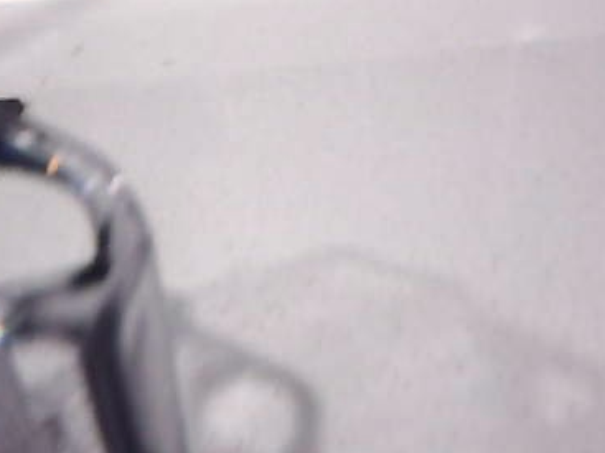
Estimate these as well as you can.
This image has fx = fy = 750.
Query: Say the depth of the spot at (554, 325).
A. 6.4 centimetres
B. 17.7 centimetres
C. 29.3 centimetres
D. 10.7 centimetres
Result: B
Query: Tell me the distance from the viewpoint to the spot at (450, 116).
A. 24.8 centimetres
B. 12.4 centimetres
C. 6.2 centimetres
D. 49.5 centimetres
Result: A
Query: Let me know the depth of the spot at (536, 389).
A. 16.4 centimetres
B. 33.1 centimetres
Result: A
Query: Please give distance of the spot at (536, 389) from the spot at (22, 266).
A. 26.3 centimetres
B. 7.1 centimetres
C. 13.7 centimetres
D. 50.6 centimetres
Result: C
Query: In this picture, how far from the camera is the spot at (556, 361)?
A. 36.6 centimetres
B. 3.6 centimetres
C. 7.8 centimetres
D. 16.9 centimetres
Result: D
